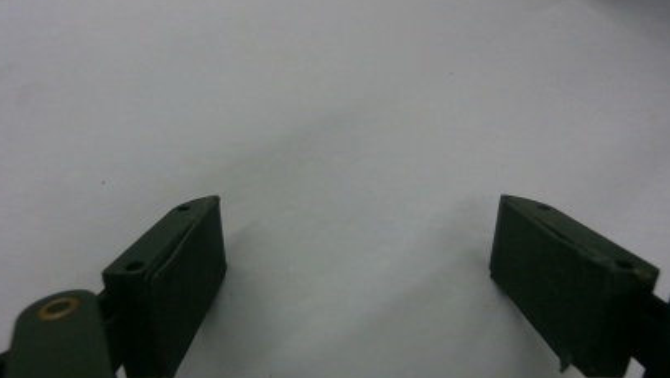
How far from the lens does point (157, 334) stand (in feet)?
0.199

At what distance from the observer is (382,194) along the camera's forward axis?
0.385ft

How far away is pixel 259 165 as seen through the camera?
121mm

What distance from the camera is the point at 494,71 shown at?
0.485 ft

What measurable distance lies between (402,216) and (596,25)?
0.139 m

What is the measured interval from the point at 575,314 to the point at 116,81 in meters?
0.163

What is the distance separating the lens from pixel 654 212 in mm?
115

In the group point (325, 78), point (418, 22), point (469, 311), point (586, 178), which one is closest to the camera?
point (469, 311)

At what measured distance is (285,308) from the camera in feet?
0.326

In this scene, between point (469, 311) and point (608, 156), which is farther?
point (608, 156)

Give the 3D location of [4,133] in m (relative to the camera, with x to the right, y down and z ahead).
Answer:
(-0.117, -0.020, 0.124)

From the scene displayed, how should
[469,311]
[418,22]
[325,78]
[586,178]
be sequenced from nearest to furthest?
[469,311] < [586,178] < [325,78] < [418,22]

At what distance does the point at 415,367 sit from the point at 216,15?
16.3 centimetres

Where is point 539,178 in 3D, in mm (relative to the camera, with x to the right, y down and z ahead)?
(69, -4, 121)

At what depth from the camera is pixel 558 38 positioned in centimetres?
16.0

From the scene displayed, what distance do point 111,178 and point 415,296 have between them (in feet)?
0.341

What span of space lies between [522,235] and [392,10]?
0.129m

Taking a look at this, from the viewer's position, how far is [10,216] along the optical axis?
109 mm

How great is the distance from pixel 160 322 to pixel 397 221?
0.241 feet

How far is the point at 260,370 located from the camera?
0.092 meters

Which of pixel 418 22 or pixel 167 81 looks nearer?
pixel 167 81

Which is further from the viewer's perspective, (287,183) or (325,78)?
(325,78)

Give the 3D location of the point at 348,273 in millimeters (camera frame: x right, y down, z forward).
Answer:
(4, 25, 104)
